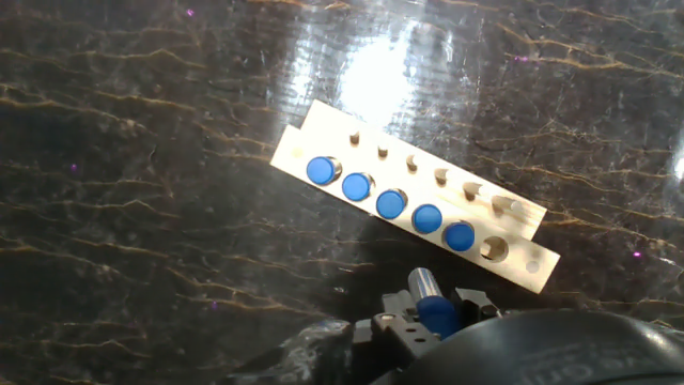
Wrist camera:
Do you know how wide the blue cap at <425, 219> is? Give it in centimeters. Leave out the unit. 2.2
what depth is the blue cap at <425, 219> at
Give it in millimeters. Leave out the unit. 356
